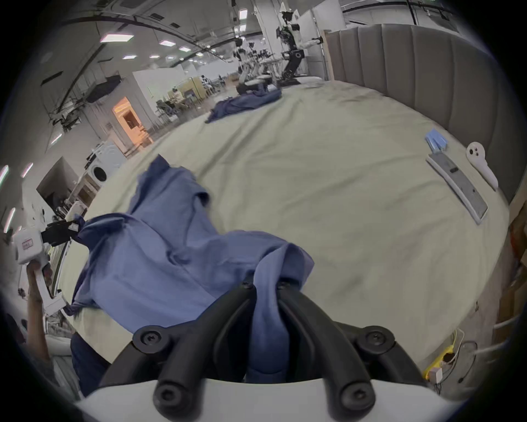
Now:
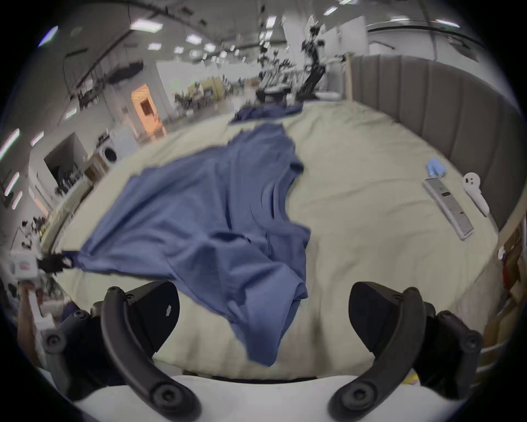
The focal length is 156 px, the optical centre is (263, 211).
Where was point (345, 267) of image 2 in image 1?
[346, 284]
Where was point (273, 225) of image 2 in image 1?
moved
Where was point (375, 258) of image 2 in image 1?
[383, 267]
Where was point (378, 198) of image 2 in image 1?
[379, 185]
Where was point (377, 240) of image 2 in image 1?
[384, 242]
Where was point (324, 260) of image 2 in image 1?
[317, 278]
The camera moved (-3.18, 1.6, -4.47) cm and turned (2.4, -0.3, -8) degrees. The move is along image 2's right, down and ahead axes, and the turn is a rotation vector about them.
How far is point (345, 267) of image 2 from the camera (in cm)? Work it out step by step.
Same point in image 1: (346, 284)
Lens distortion: too large to triangulate
Depth ≈ 16.1 cm
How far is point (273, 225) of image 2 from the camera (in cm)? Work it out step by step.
Same point in image 1: it moved, so can't triangulate
Depth ≈ 21.1 cm
